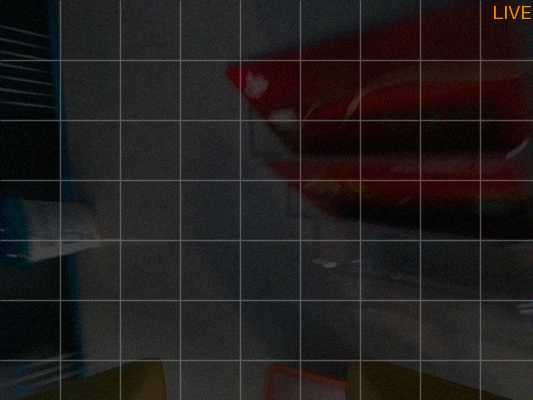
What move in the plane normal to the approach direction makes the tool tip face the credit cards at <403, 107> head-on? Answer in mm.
Roughly 42 mm to the right and 58 mm up.
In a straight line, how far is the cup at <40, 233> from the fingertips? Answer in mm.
446 mm away.
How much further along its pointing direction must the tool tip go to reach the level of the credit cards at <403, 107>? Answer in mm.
43 mm from the fingertips.
